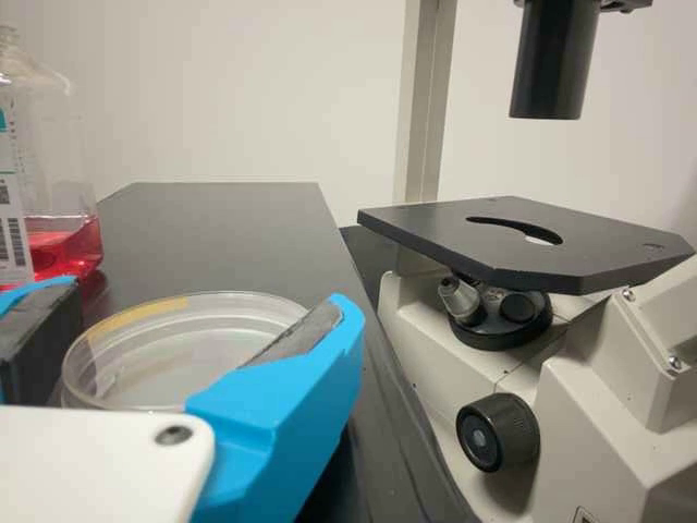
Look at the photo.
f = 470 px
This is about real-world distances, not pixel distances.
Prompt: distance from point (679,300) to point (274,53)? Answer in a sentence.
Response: distance from point (679,300) to point (274,53) is roughly 83.9 cm

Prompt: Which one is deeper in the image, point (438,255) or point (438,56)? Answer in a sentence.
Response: Of point (438,56) and point (438,255), the more remote from the camera is point (438,56).

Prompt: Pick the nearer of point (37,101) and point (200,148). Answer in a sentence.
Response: Out of point (37,101) and point (200,148), closest to the camera is point (37,101).

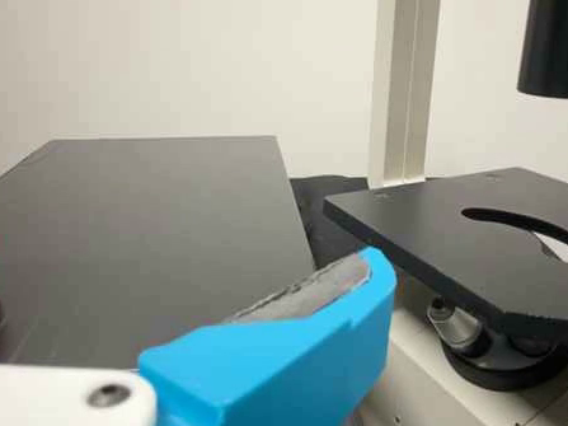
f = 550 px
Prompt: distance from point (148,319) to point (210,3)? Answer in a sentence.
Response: distance from point (148,319) to point (210,3) is roughly 72.5 cm

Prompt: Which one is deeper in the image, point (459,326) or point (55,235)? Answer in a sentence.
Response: Of point (55,235) and point (459,326), the more remote from the camera is point (55,235).

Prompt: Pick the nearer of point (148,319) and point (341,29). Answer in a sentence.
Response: Out of point (148,319) and point (341,29), closest to the camera is point (148,319).

